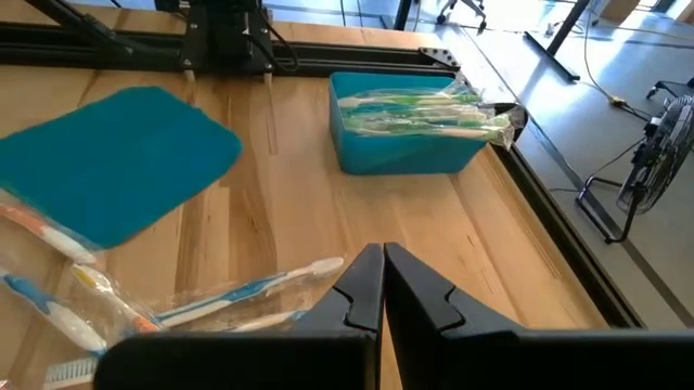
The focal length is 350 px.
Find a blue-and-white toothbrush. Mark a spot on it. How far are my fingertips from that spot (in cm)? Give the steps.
Where the fingertips would meet: at (388, 254), depth ≈ 10.9 cm
Blue-and-white toothbrush: at (187, 313), depth ≈ 28.1 cm
Forward = object depth - fingertip depth = 28.1 - 10.9 = 17.2 cm
Right of the fingertips ≈ -14.5 cm
Down from the fingertips ≈ 7.7 cm
Total distance = √(forward² + right² + down²) = √(17.2² + (-14.5)² + 7.7²) = 23.8 cm
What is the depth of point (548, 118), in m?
2.242
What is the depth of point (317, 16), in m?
2.531
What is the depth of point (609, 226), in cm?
165.3
